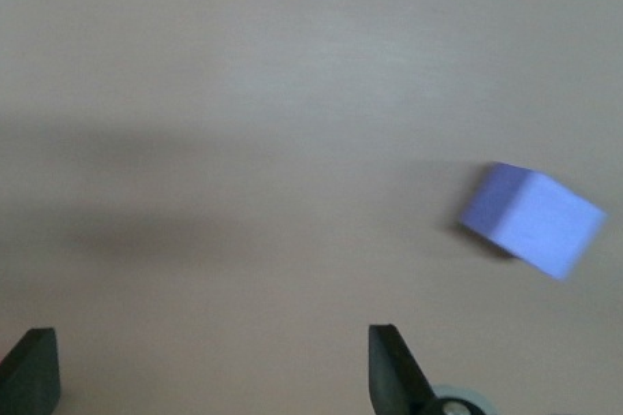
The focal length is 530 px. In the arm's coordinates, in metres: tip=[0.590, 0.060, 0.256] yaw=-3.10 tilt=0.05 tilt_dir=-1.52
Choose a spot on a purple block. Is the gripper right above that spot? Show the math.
Purple block: at (521, 209)
Spot straight below the gripper: (233, 193)
Gap right in the image ~ 0.201 m
Gap up in the image ~ -0.005 m
Image right, in the arm's axes = (cos(yaw), sin(yaw)) = (cos(-3.10), sin(-3.10)) = (-0.999, -0.042)
Image up, in the arm's axes = (-sin(yaw), cos(yaw)) = (0.042, -0.999)
Move = gap right * image right + gap up * image up = 0.201 * (-0.999, -0.042) + (-0.005) * (0.042, -0.999) = (-0.201, -0.003) m
Target = tip + move = (0.590, 0.060) + (-0.201, -0.003) = (0.389, 0.057) m
Length of the move = sqrt((-0.201)**2 + (-0.003)**2) = 0.201 m
Lined up (within 0.02 m)? 0.201 >= 0.02, so no
